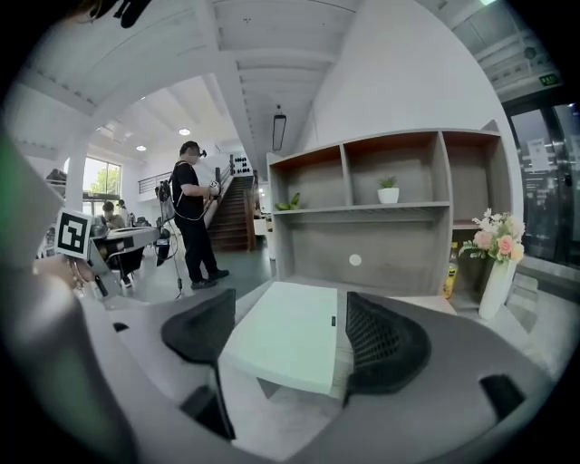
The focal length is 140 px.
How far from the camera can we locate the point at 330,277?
617 millimetres

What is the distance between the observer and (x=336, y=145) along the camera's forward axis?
398 millimetres

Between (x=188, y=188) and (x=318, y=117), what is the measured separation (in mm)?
1986

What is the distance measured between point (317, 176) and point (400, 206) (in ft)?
1.191

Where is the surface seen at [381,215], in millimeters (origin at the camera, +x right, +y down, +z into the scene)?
(346, -44, 450)

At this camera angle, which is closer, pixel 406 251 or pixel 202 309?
pixel 202 309

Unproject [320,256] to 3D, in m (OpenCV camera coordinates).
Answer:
(0.149, 0.143, 0.632)

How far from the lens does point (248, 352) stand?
0.262 m

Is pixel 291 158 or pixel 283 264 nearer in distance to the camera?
pixel 291 158

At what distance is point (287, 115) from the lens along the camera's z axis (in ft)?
7.119

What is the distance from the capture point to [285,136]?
2933mm

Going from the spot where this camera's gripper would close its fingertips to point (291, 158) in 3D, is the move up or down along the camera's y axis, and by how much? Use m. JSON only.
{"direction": "up", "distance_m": 0.322}

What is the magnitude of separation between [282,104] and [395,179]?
2.453 m

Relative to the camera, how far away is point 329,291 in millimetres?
513

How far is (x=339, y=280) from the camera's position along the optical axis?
59.3 centimetres

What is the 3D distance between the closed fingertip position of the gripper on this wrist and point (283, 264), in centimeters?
55.1

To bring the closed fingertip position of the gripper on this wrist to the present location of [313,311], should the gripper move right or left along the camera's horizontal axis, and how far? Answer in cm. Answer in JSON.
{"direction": "right", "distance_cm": 8.7}

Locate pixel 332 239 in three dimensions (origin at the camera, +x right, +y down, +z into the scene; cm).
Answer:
(19.1, 5.6, 58.7)

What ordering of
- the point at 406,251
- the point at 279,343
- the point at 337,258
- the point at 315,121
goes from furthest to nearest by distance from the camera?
1. the point at 315,121
2. the point at 337,258
3. the point at 406,251
4. the point at 279,343

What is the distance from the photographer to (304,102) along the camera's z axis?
1843mm

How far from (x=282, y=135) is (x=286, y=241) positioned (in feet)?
8.124

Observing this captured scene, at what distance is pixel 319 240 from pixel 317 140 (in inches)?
75.90

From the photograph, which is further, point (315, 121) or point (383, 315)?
point (315, 121)

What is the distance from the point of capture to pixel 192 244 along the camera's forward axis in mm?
1306

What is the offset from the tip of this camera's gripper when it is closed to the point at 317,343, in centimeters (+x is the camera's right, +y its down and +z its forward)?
(8.1, 24.8, 18.1)

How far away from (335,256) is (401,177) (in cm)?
42.1

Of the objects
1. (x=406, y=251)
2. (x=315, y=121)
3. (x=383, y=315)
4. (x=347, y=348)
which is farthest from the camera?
(x=315, y=121)
